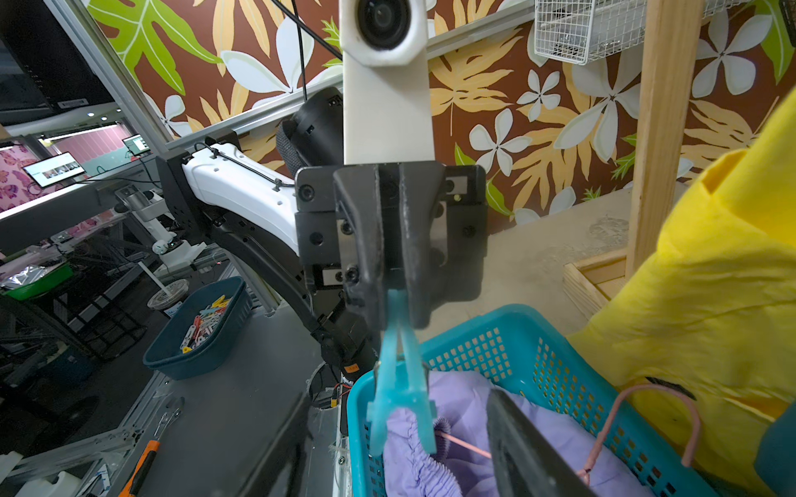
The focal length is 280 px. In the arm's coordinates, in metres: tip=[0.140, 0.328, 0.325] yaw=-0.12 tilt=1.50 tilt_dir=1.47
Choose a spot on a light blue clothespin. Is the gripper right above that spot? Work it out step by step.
Light blue clothespin: pixel (402, 387)
Spot straight below the gripper: (398, 406)
Gap right in the picture ≈ 0.004 m
Gap up in the picture ≈ -0.001 m
Picture right, in the arm's axes = (cos(yaw), sin(yaw)) = (cos(-0.12), sin(-0.12)) = (0.993, -0.120)
Picture up, in the arm's axes = (-sin(yaw), cos(yaw)) = (0.120, 0.993)
Move = gap right × picture right + gap up × picture up = 0.004 × (0.993, -0.120) + (-0.001) × (0.120, 0.993) = (0.004, -0.001) m
New position = tip + move = (0.140, 0.328) + (0.004, -0.001) = (0.144, 0.327) m
Distance to move = √(0.004² + (-0.001)²) = 0.004 m
Lined up (within 0.02 m)? 0.004 < 0.02, so yes
